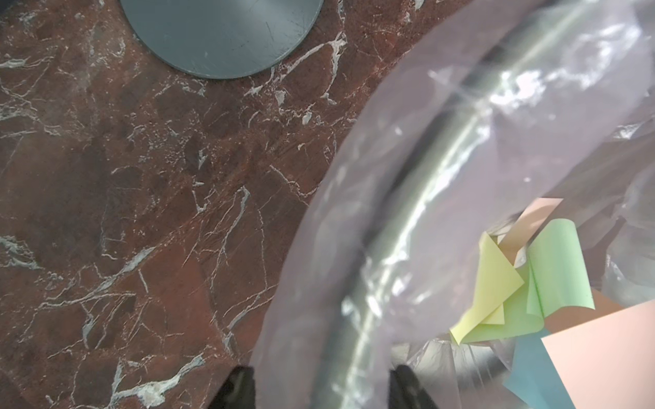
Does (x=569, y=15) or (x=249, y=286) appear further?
(x=249, y=286)

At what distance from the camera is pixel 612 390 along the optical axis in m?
0.183

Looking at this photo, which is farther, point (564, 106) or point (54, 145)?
point (54, 145)

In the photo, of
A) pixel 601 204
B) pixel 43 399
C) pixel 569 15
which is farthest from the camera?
pixel 43 399

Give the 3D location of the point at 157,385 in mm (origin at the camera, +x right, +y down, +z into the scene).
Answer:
(-156, 154, 323)

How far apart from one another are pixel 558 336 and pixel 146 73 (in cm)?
37.4

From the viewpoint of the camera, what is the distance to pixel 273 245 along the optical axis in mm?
328

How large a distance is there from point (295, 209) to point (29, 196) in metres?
0.249

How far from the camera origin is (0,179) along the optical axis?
31.7 centimetres

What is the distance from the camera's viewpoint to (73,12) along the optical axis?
32.0 centimetres

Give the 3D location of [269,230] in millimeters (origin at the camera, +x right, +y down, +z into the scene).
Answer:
(-55, 22, 327)

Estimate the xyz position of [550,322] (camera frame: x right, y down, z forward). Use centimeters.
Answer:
(13.4, 6.6, 21.7)

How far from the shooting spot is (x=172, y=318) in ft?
1.062

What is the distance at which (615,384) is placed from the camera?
183 mm

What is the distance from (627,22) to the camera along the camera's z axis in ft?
0.203

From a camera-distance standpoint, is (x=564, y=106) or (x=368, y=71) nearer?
(x=564, y=106)

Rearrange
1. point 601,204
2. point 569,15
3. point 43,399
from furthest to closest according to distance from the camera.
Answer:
point 43,399, point 601,204, point 569,15

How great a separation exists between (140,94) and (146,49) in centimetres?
4.2

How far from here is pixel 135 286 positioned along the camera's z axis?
1.058 ft

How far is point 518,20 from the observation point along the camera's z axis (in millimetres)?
61

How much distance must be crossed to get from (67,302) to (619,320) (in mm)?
415

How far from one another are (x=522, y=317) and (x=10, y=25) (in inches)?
19.69

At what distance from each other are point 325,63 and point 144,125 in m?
0.182
